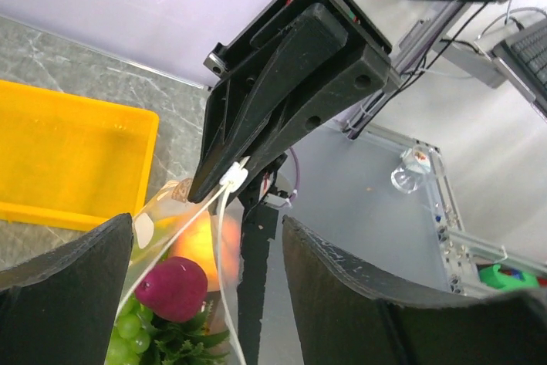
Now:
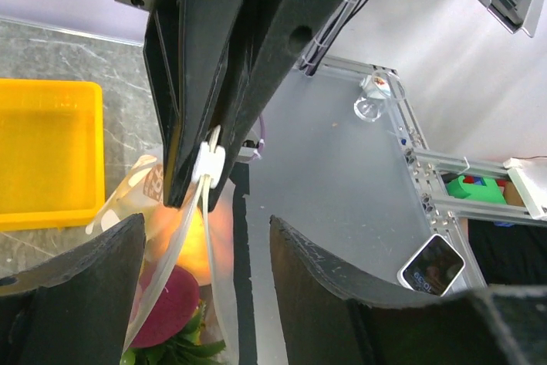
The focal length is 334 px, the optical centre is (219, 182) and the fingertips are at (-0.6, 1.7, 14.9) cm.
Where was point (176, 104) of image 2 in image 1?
[224, 136]
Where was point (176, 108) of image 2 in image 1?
[222, 138]
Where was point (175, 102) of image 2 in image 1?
[223, 134]
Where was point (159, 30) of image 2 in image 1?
[227, 92]
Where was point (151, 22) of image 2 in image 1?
[222, 85]
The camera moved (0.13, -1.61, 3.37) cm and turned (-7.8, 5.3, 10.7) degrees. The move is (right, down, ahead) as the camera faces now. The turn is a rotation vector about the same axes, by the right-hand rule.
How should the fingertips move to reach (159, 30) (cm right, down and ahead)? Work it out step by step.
Match in image 1: (227, 92)
Lens distortion: small
With the camera's turn undone = (227, 92) rotated by (7.8, -5.3, -10.7) degrees = (174, 44)
Parallax in x = 174 - 159 = 15 px
Pixels from centre = 174 - 219 = -45 px
Depth = (focal length × move right - pixels from centre × move ahead) / parallax = (334 × 0.13 - (-45) × 3.37) / 15 = (43.42 - (-151.65)) / 15 = 195.07 / 15 = 13.0 cm
Right of the camera = (x - centre x) × depth / focal length = (159 - 219) × 13.0 / 334 = -2.3 cm
Down from the camera = (y - centre y) × depth / focal length = (30 - 182) × 13.0 / 334 = -5.9 cm
Offset = (right, down, depth) - fingertips = (-2.3, -5.9, 13.0) - (-0.6, 1.7, 14.9) = (-1.7, -7.6, -1.9) cm
If I closed now, would that point be between the fingertips? no
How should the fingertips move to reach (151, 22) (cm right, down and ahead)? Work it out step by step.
Match in image 1: (222, 85)
Lens distortion: small
With the camera's turn undone = (222, 85) rotated by (7.8, -5.3, -10.7) degrees = (167, 37)
Parallax in x = 167 - 151 = 16 px
Pixels from centre = 167 - 219 = -52 px
Depth = (focal length × move right - pixels from centre × move ahead) / parallax = (334 × 0.13 - (-52) × 3.37) / 16 = (43.42 - (-175.24)) / 16 = 218.66 / 16 = 13.7 cm
Right of the camera = (x - centre x) × depth / focal length = (151 - 219) × 13.7 / 334 = -2.8 cm
Down from the camera = (y - centre y) × depth / focal length = (22 - 182) × 13.7 / 334 = -6.6 cm
Offset = (right, down, depth) - fingertips = (-2.8, -6.6, 13.7) - (-0.6, 1.7, 14.9) = (-2.2, -8.3, -1.2) cm
If I closed now, would that point be between the fingertips? no
